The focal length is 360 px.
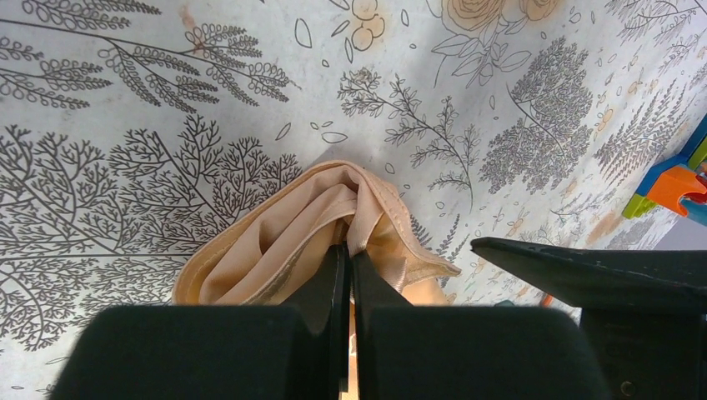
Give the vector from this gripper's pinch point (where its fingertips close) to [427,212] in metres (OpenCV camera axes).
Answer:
(0.042, -0.014, 0.048)

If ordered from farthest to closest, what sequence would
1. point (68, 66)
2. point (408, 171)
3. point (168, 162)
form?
1. point (408, 171)
2. point (168, 162)
3. point (68, 66)

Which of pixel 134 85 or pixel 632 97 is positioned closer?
pixel 134 85

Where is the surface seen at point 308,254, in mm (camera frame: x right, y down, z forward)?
(-16, 17, 123)

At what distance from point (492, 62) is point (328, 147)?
0.280 ft

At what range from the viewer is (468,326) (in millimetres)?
33

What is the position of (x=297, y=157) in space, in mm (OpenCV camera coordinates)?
(-21, -17, 131)

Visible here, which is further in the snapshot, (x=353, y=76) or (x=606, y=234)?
(x=606, y=234)

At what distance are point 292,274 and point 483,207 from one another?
0.489 ft

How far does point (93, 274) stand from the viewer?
0.376 ft

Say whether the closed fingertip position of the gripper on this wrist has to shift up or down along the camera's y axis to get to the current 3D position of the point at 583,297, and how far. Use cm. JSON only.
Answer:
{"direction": "down", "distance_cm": 2.5}

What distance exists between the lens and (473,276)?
27.9 cm

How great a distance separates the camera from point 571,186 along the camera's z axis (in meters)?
0.29

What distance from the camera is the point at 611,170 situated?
0.31 m

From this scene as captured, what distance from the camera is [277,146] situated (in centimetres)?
12.5

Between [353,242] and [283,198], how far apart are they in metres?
0.03

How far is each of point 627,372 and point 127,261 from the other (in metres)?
0.20

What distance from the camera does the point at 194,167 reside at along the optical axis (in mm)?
113

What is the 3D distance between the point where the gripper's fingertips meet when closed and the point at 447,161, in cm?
7.0

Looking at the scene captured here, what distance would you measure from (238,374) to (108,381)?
0.01 metres

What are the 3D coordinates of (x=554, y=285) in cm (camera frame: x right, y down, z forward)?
(9.2, 3.8, 16.4)

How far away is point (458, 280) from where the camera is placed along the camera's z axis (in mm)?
269

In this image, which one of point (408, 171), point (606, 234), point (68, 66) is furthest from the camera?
point (606, 234)

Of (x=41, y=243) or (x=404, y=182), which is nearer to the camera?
(x=41, y=243)

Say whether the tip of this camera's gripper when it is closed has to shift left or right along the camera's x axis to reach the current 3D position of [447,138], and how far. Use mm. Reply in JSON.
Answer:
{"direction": "right", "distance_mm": 46}

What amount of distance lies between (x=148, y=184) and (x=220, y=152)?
23 mm

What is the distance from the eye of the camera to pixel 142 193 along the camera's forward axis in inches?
4.29
